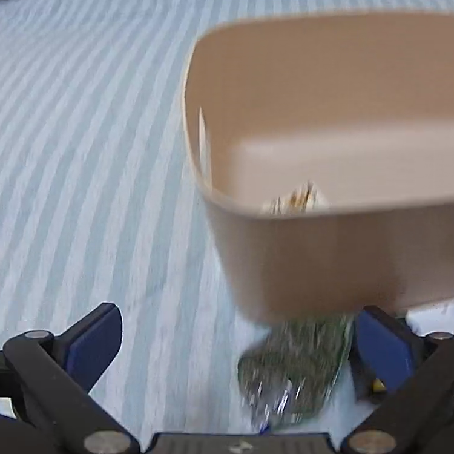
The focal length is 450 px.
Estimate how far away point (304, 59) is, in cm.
34.7
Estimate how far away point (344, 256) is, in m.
0.216
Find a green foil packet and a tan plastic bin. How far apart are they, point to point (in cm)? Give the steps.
Green foil packet: pixel (294, 370), depth ≈ 22.4 cm
Tan plastic bin: pixel (422, 249), depth ≈ 21.6 cm
Difference across the image ≈ 9.1 cm
Depth difference = 22.4 - 21.6 = 0.8 cm
Total distance = √(difference across the image² + depth difference²) = √(9.1² + 0.8²) = 9.1 cm
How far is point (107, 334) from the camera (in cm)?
12.7
